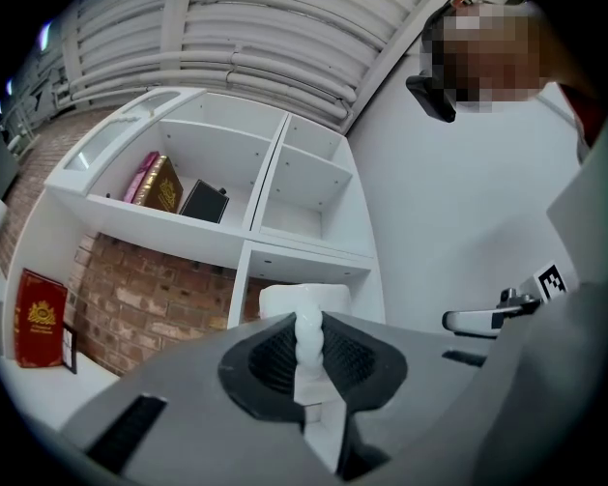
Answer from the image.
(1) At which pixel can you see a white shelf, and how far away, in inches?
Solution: column 247, row 245, 9.3 in
